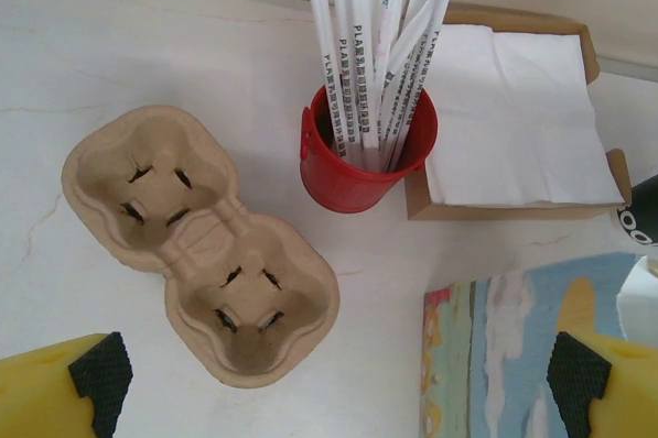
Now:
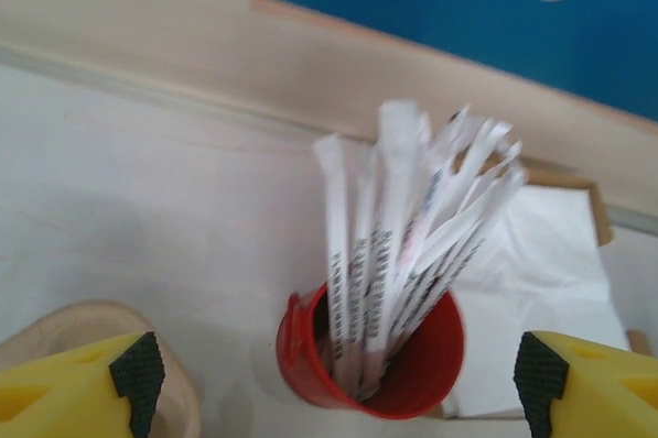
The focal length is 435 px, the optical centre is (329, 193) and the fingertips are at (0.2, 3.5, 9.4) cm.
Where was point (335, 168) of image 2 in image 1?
out of view
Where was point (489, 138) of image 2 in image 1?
out of view
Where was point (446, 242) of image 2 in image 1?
[412, 40]
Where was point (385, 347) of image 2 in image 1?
[378, 145]
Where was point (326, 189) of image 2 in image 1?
out of view
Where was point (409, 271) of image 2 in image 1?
[385, 68]
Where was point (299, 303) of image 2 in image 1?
[306, 109]
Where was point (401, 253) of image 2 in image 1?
[375, 49]
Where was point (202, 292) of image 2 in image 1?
[241, 130]
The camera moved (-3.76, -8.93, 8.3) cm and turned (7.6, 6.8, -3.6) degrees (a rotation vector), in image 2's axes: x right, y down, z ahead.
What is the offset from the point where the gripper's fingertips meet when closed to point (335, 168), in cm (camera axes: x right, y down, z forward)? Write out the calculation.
Match in image 1: out of view, so can't triangulate
Depth: about 20.1 cm
Right of the camera = (x - centre x) * depth / focal length = (335 - 329) * 20.1 / 435 = 0.3 cm
Down from the camera = (y - centre y) * depth / focal length = (168 - 193) * 20.1 / 435 = -1.2 cm
Offset = (right, down, depth) - fingertips = (0.3, -1.2, 20.1) - (0.2, 3.5, 9.4) = (0.1, -4.7, 10.7) cm
If I closed now, would that point be between the fingertips? no
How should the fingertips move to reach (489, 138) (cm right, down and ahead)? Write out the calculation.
Match in image 1: out of view, so can't triangulate
Depth: about 20.9 cm
Right of the camera = (x - centre x) * depth / focal length = (489 - 329) * 20.9 / 435 = 7.7 cm
Down from the camera = (y - centre y) * depth / focal length = (138 - 193) * 20.9 / 435 = -2.6 cm
Offset = (right, down, depth) - fingertips = (7.7, -2.6, 20.9) - (0.2, 3.5, 9.4) = (7.5, -6.1, 11.5) cm
If I closed now, would that point be between the fingertips? no
